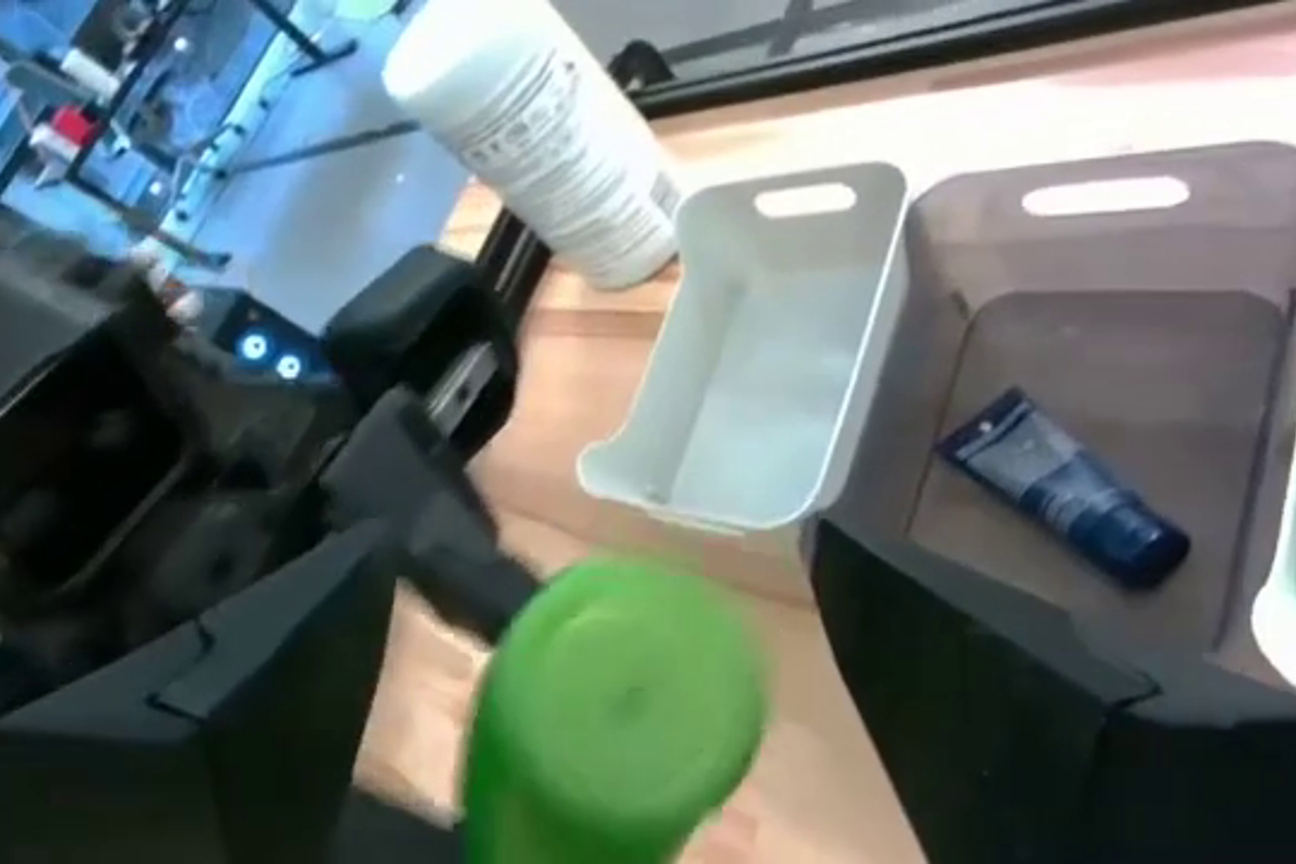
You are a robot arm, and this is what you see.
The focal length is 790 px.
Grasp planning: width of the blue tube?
Roughly 3.4 centimetres.

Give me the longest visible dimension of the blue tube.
About 10.0 centimetres, I think.

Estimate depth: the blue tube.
Close to 31.3 centimetres.

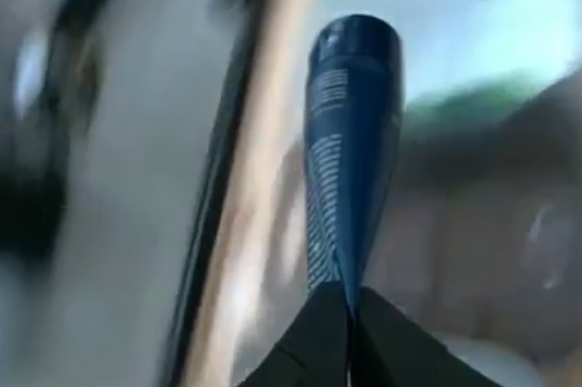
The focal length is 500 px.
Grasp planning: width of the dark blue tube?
Roughly 2.0 centimetres.

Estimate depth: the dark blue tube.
Close to 11.5 centimetres.

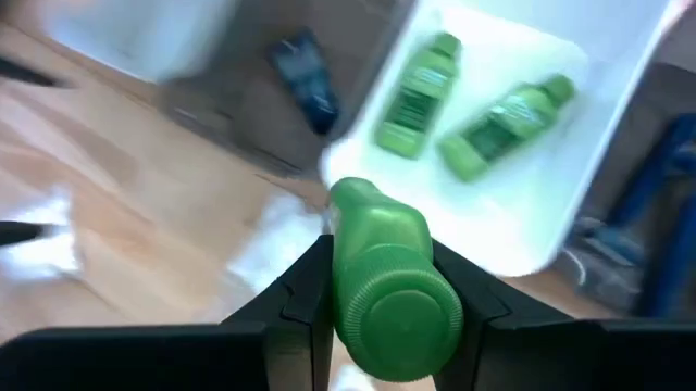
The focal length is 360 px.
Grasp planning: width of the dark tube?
Roughly 3.7 centimetres.

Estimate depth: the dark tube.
Close to 29.2 centimetres.

